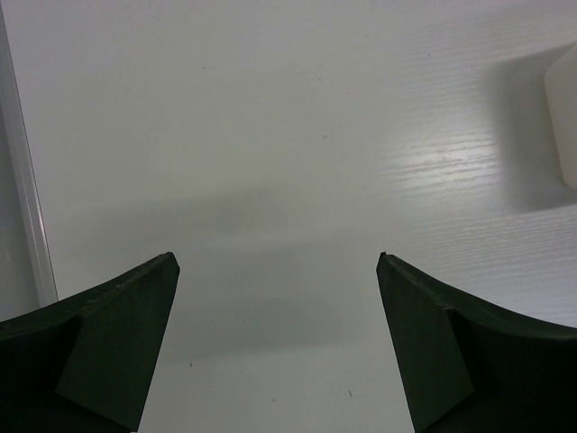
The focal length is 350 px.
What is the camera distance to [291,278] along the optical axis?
25.9 centimetres

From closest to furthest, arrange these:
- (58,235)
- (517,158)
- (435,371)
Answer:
(435,371), (517,158), (58,235)

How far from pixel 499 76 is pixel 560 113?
43mm

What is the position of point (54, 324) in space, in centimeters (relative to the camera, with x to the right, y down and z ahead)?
(-5.2, 2.4, 7.7)

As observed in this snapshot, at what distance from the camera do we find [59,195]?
0.927 feet

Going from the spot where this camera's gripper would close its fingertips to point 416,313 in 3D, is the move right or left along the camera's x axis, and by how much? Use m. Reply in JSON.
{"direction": "right", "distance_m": 0.044}

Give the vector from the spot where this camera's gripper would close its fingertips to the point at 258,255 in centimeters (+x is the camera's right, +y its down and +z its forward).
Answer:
(-1.8, 1.0, 11.2)

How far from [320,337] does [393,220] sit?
0.330 ft

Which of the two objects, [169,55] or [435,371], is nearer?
[435,371]

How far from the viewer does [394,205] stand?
244mm

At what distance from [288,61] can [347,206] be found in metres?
0.110

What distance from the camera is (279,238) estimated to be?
0.258 meters

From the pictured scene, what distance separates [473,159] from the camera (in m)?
0.234

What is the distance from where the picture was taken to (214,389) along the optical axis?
0.276 metres

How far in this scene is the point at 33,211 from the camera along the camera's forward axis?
0.289 metres

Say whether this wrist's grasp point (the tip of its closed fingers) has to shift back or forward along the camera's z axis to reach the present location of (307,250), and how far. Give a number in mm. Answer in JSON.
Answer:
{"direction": "forward", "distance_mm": 107}

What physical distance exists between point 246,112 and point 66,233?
177 millimetres

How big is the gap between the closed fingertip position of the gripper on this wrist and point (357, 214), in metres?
0.114

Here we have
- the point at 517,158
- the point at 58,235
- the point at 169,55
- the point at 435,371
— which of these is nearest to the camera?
the point at 435,371

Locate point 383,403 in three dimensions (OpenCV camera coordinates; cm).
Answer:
(6.7, 13.6, 25.6)

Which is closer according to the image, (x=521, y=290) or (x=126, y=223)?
(x=521, y=290)

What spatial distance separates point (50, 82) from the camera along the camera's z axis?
0.276 metres

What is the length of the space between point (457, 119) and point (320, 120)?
0.091 metres

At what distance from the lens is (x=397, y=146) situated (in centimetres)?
24.1

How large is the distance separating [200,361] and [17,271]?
0.176 metres

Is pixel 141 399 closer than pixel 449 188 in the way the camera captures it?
Yes

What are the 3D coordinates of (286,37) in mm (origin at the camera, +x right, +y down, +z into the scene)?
(-4, -126, 247)
